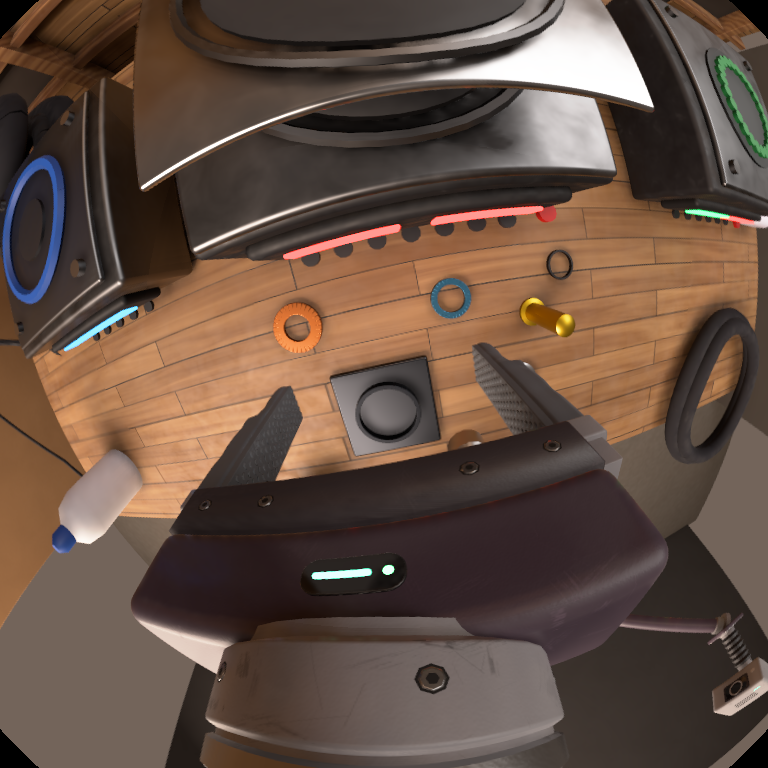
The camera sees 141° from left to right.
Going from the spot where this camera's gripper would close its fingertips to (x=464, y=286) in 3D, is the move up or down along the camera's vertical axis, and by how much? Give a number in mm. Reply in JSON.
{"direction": "up", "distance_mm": 163}

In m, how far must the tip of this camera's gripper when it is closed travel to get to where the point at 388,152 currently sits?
0.214

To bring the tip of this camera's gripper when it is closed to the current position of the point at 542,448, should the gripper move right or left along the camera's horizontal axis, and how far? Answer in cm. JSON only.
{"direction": "right", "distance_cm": 3.7}

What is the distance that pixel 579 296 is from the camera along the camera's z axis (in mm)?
503

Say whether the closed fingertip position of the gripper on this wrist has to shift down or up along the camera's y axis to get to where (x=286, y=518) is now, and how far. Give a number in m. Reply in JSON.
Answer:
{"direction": "down", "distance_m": 0.031}

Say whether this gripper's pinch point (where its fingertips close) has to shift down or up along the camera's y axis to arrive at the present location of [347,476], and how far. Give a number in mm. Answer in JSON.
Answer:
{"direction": "down", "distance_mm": 23}

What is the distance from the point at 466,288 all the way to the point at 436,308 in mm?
62

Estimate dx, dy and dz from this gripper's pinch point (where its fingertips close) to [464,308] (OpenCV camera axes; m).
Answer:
(0.138, -0.128, 0.323)

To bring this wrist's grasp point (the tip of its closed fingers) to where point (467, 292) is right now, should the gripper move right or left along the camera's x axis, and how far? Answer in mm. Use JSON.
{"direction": "right", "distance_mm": 141}

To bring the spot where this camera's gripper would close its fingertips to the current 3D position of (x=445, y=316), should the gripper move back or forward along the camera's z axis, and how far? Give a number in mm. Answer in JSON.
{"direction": "forward", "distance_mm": 329}

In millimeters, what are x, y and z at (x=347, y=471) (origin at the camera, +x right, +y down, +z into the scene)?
(-9, 22, 76)

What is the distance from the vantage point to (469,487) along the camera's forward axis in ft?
0.200

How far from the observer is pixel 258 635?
3.6 centimetres

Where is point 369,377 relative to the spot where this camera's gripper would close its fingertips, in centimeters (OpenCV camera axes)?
(-2.6, -1.1, 36.8)

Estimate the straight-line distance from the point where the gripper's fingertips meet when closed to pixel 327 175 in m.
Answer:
0.203

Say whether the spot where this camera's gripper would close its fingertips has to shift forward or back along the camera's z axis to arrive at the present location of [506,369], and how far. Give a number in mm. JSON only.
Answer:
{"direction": "back", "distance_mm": 53}

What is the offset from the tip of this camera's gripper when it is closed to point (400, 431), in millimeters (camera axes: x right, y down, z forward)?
(32, 92, 410)

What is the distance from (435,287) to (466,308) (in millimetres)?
65

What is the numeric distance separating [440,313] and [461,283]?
63 mm

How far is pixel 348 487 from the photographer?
0.230 ft
